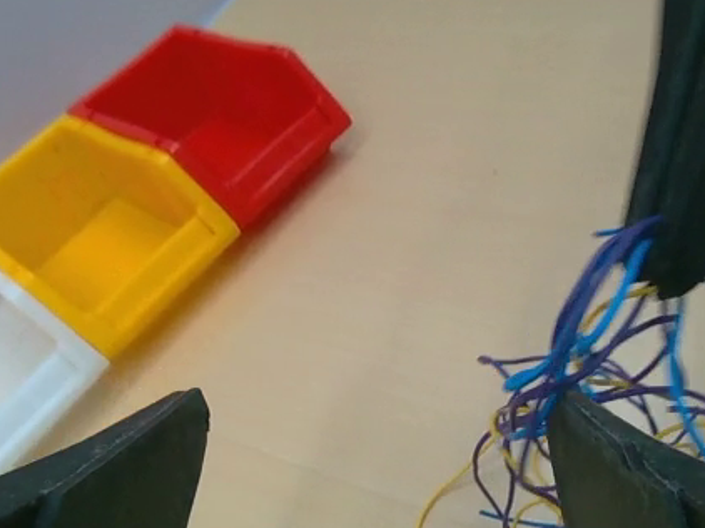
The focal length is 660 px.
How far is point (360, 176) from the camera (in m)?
0.48
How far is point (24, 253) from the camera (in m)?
0.50
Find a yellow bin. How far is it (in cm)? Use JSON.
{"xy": [89, 218], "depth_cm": 53.1}
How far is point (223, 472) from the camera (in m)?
0.37
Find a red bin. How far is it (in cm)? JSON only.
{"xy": [238, 109], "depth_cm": 54.6}
